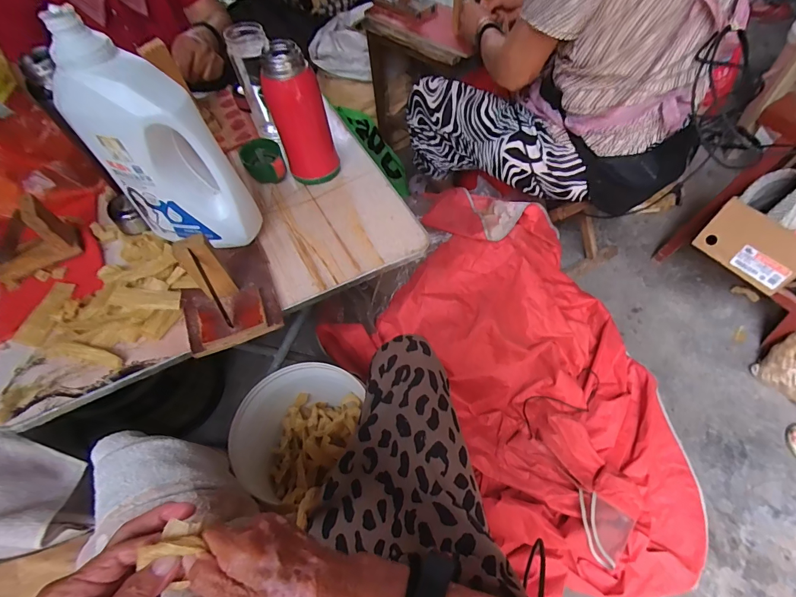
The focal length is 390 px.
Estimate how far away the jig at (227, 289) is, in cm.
49.6
